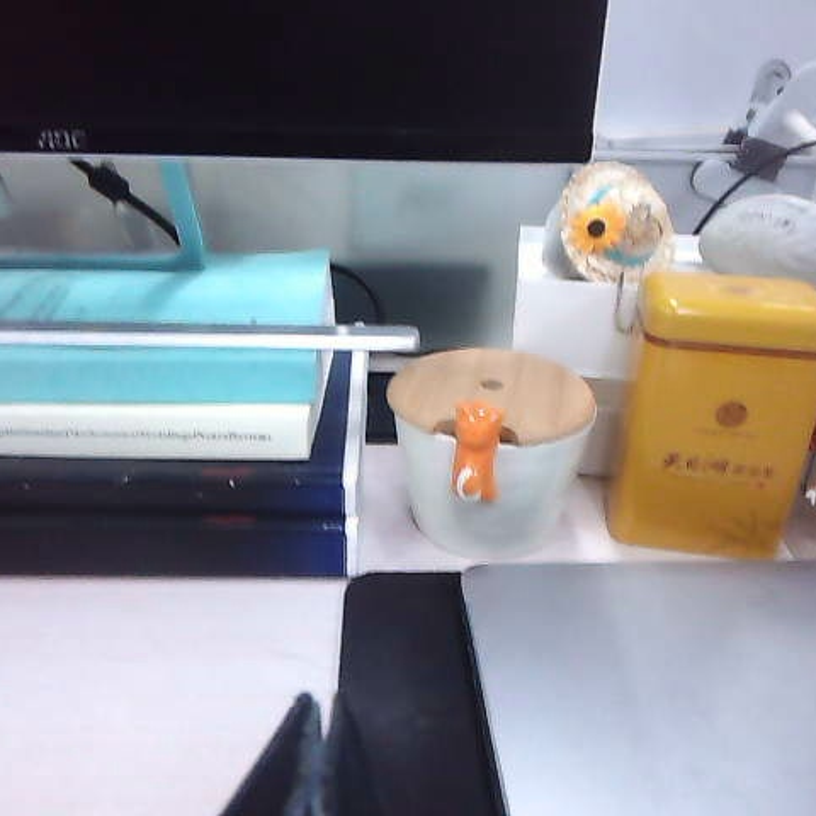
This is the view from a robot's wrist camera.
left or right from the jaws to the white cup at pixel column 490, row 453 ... Right
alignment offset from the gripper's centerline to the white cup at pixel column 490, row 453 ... Right: 4.3cm, down: 11.3cm
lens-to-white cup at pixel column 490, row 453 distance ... 33.8cm
